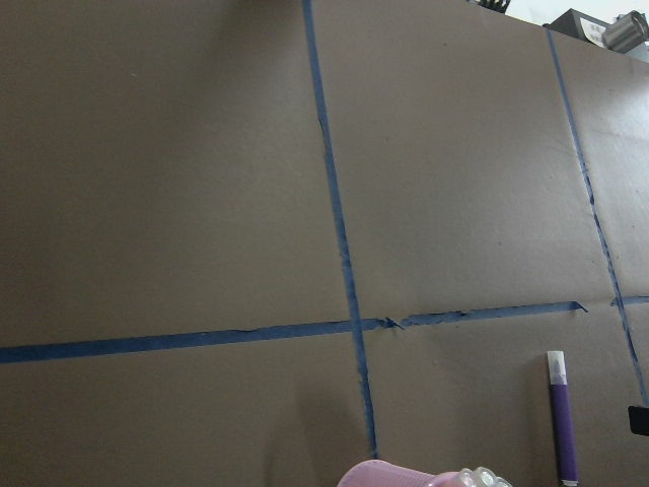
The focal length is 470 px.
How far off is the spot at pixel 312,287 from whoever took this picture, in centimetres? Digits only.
40.2
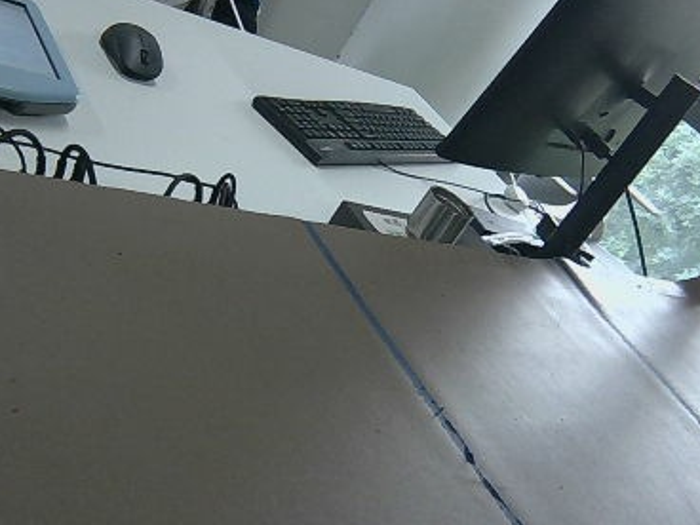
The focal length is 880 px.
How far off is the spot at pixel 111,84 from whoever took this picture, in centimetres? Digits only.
102.0
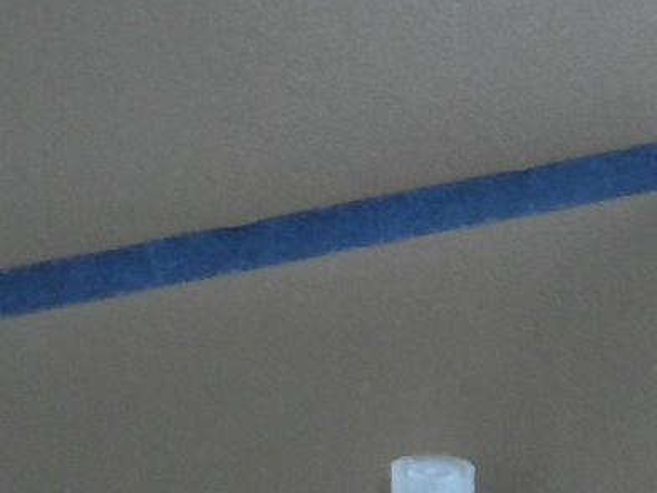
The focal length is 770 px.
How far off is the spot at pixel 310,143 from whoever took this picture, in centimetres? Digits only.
17.1
